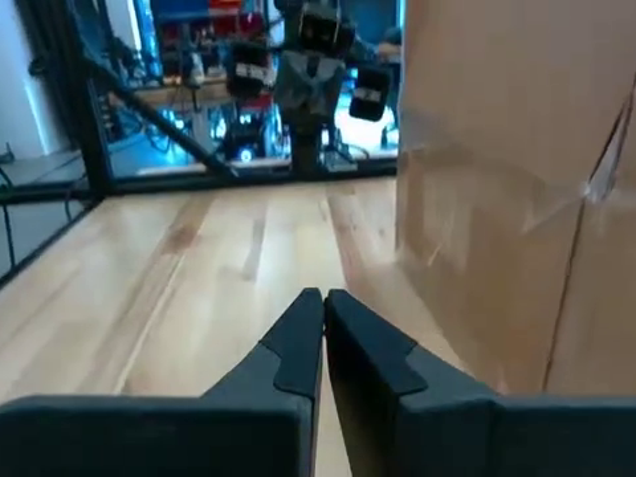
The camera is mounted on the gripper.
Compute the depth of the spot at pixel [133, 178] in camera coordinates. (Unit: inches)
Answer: about 26.8 in
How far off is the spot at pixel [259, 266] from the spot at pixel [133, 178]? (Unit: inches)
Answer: about 13.5 in
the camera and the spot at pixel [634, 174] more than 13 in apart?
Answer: no
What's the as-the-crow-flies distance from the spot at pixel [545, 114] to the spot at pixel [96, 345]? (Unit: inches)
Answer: about 14.4 in
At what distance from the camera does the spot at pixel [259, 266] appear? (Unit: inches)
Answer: about 18.4 in
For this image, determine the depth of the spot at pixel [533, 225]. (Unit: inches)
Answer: about 8.8 in
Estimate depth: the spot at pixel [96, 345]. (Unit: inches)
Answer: about 14.1 in
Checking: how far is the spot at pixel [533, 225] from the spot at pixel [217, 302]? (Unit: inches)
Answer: about 11.3 in
